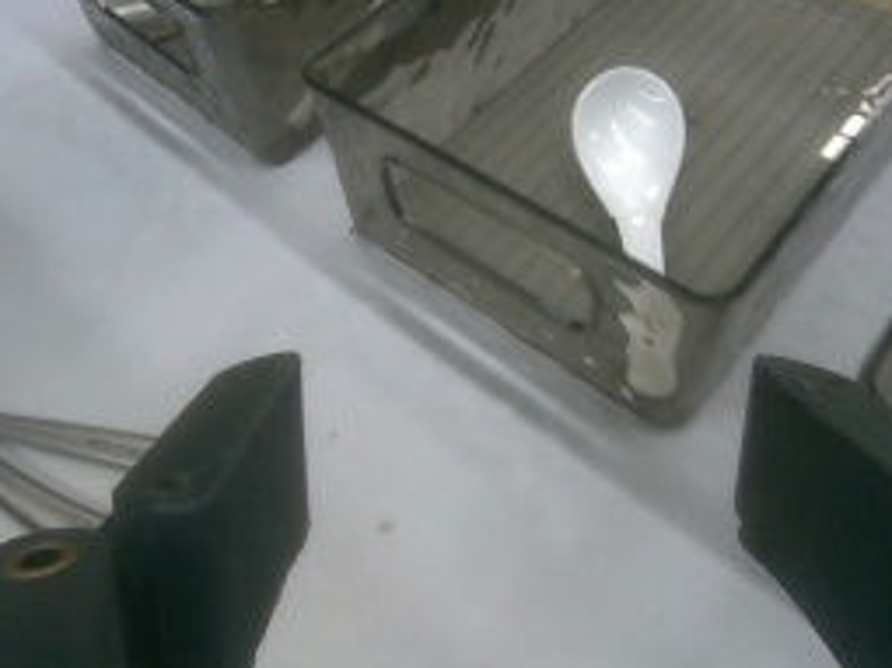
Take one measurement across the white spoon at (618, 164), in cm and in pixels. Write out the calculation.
Real size ≈ 3.6 cm
Endpoints: (579, 158), (676, 174)
Size in pixels = √((676 − 579)² + (174 − 158)²) = 98 px
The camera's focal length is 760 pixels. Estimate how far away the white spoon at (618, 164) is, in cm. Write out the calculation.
Depth = focal length × real size ÷ size in pixels = 760 × 3.6 ÷ 98 = 27.9 cm
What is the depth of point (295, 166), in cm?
32.6
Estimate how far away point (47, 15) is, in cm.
39.9
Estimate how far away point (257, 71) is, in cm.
28.8
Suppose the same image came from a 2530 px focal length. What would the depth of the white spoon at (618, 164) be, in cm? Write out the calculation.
Depth = focal length × real size ÷ size in pixels = 2530 × 3.6 ÷ 98 = 92.9 cm
